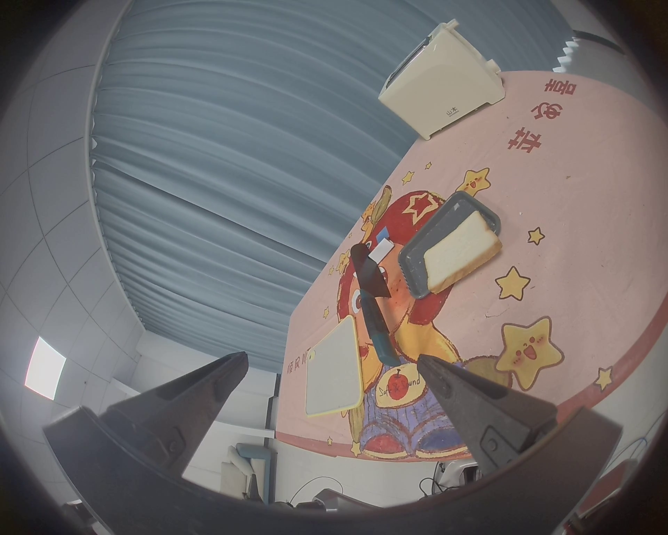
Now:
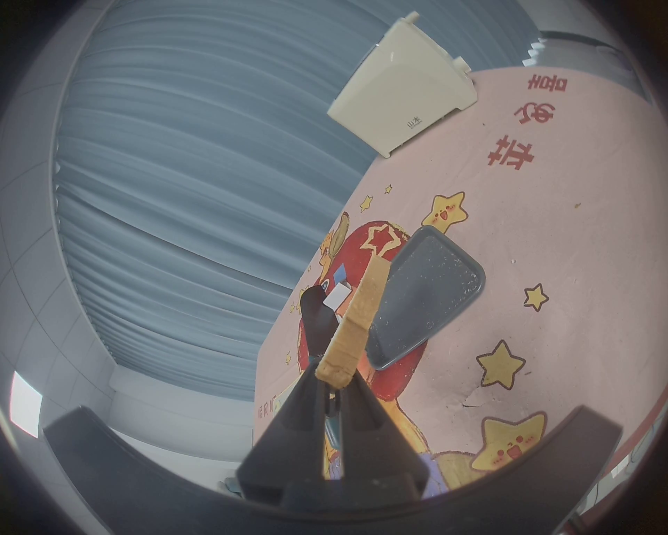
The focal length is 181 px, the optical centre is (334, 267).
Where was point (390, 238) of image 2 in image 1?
[429, 203]
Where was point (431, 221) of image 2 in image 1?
[463, 188]
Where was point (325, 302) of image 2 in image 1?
[369, 256]
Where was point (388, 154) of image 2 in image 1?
[429, 136]
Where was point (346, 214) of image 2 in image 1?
[388, 187]
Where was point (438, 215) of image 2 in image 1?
[469, 185]
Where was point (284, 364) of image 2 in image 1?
[321, 318]
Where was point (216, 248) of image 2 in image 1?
[256, 219]
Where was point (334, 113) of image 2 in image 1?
[384, 100]
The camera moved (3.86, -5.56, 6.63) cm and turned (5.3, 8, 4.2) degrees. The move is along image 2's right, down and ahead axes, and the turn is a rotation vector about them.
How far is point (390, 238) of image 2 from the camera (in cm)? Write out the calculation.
Match in image 1: (429, 203)
Lens distortion: too large to triangulate
Depth by eye: about 26.3 cm
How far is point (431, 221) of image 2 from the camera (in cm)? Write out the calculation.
Match in image 1: (463, 188)
Lens distortion: too large to triangulate
Depth by eye: about 20.3 cm
